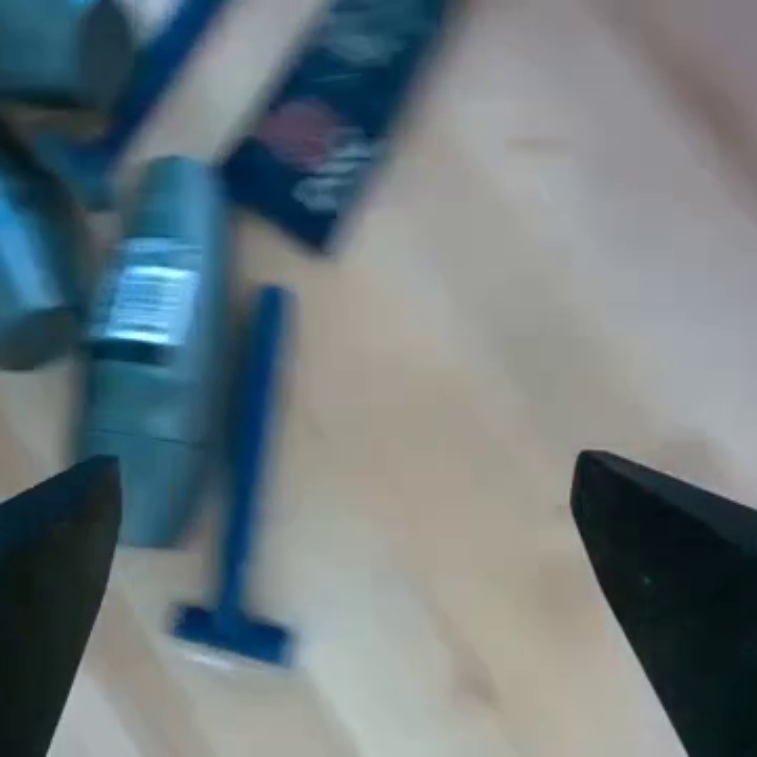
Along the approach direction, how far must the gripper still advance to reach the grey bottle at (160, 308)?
8 centimeters or so.
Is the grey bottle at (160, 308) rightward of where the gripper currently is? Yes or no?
No
